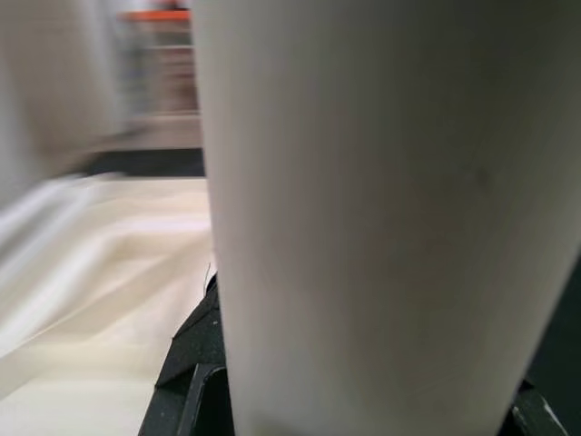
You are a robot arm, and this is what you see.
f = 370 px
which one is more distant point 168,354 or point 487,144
Comparing how far point 168,354 and point 487,144 are from the camera, the farther is point 168,354.
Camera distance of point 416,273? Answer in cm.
The photo places point 416,273 at a depth of 4.8 centimetres.
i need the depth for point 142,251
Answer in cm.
Point 142,251 sits 36.9 centimetres from the camera.
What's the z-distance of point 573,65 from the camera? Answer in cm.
The photo places point 573,65 at a depth of 3.9 centimetres.
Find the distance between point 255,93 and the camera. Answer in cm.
From the look of it, point 255,93 is 4.5 centimetres from the camera.
